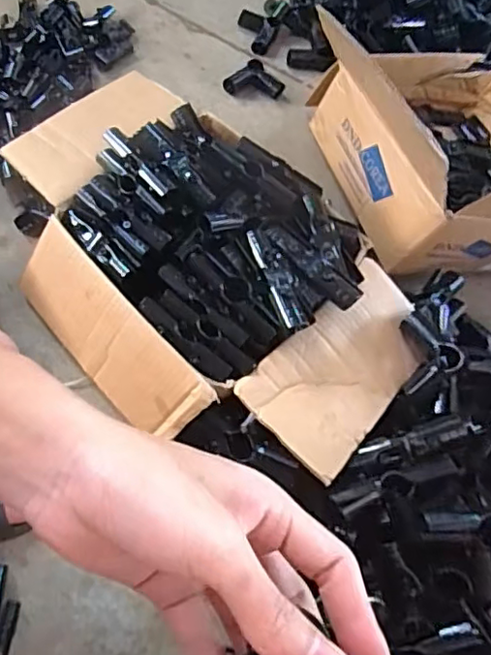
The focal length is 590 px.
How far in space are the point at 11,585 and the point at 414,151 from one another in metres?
0.74

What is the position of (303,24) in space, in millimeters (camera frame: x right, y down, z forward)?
(112, -606, 1138)

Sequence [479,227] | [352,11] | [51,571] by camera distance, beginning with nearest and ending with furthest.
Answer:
[51,571] < [479,227] < [352,11]

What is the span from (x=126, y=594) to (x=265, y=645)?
52.4cm

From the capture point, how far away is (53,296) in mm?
761

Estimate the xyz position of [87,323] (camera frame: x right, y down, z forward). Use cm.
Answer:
(-20.6, -0.9, 73.8)

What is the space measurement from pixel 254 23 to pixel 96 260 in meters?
0.69

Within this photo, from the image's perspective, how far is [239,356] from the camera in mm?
705

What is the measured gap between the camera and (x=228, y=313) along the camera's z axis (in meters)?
0.71

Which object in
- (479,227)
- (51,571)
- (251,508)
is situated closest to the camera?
(251,508)

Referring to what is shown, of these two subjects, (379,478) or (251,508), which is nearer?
(251,508)

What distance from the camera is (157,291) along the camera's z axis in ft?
2.32

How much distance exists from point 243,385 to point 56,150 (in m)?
0.40

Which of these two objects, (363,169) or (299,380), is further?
(363,169)

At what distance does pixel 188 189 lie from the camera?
0.73 metres

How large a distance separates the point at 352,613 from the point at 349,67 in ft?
2.61

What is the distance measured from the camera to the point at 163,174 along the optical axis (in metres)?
0.72

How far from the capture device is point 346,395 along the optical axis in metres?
0.75

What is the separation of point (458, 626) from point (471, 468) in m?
0.17

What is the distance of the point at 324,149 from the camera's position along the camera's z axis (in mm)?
1001

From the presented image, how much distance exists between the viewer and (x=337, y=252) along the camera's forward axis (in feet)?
2.55

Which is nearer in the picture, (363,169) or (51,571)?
(51,571)

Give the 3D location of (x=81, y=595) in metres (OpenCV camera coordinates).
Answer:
(-0.195, 0.298, 0.703)
